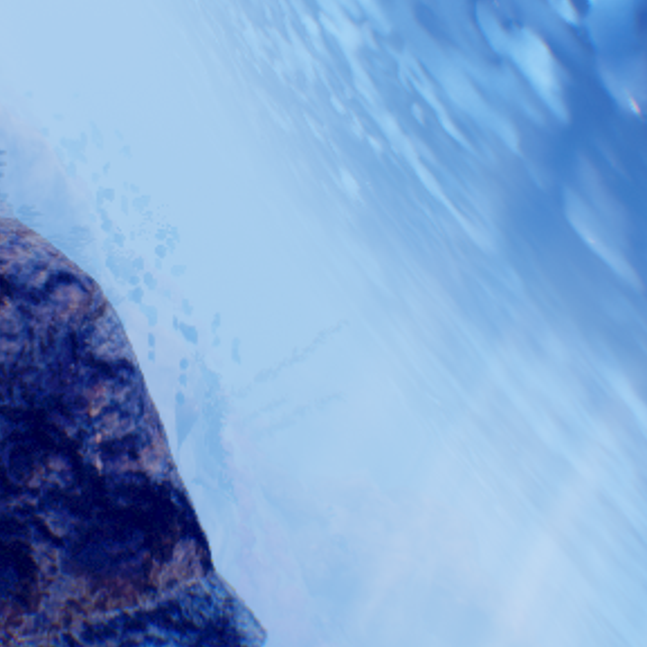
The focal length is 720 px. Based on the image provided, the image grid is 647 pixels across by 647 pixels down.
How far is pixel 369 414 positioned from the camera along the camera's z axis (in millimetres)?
59988

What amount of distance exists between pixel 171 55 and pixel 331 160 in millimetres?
43905

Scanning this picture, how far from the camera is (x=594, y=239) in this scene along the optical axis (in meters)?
15.5

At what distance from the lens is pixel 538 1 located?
1176 cm

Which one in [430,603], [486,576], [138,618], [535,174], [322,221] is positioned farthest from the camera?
[322,221]

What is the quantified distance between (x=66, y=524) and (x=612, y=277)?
14.2 meters

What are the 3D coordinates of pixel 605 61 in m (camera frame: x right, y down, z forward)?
(4.07, -3.98, 11.41)

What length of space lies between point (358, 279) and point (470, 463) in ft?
47.8

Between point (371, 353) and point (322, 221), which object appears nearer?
point (322, 221)

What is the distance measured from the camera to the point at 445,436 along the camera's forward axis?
55081 millimetres

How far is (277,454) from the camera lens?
4565 cm

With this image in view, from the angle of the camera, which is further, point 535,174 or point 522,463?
point 522,463

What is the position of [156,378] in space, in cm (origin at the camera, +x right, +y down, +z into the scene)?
(-611, 190, 2560)

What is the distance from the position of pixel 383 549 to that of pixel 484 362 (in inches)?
487

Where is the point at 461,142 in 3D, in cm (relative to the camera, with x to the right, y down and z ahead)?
(320, -450, 1814)

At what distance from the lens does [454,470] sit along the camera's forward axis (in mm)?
62832

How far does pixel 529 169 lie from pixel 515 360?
11.3 metres

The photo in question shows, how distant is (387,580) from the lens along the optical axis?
118 ft

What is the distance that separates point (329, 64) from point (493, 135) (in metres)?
9.12

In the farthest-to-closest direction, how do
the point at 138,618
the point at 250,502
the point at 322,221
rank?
the point at 322,221
the point at 250,502
the point at 138,618

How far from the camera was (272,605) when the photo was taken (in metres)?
29.4

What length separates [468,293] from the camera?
85.9 feet

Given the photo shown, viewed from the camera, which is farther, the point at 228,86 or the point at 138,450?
the point at 228,86
